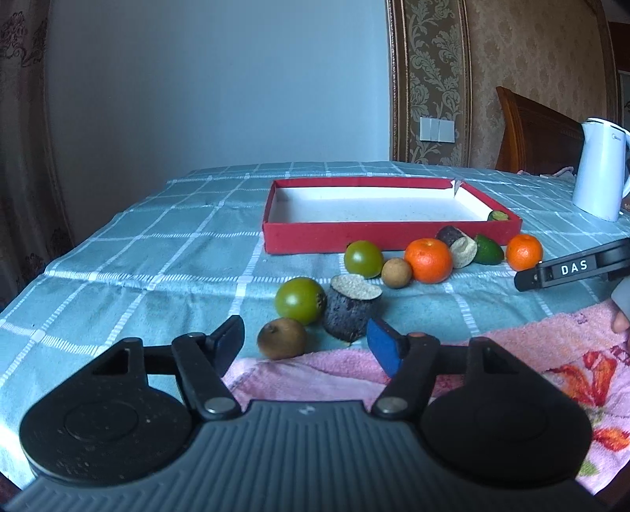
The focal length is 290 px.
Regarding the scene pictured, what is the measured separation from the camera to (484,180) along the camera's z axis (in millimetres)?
613

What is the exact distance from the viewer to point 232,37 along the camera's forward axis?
29.61 inches

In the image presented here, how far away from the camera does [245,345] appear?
7.34 inches

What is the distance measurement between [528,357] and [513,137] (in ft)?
4.304

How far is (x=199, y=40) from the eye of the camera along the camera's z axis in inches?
28.76

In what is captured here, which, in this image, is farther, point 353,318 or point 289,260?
point 289,260

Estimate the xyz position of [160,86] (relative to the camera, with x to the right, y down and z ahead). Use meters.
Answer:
(-0.473, -0.530, 0.764)

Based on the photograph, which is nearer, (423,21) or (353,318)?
(353,318)

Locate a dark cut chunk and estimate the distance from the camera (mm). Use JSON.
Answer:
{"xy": [351, 305], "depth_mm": 179}

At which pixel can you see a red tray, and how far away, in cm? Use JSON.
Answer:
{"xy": [339, 238], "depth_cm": 28.6}

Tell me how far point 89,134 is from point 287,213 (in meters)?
0.863

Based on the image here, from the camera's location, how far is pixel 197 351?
8.7 cm

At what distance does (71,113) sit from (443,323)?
45.74 inches

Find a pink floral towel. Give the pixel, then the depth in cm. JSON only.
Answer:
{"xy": [535, 344], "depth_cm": 13.8}

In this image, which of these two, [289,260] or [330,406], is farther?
[289,260]

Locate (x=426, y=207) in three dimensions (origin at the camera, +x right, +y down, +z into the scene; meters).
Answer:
(0.181, -0.063, 0.415)

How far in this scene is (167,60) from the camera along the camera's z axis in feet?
2.402

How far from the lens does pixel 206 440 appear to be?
47 millimetres

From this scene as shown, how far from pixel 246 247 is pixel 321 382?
205mm

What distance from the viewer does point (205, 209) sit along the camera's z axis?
0.438 m
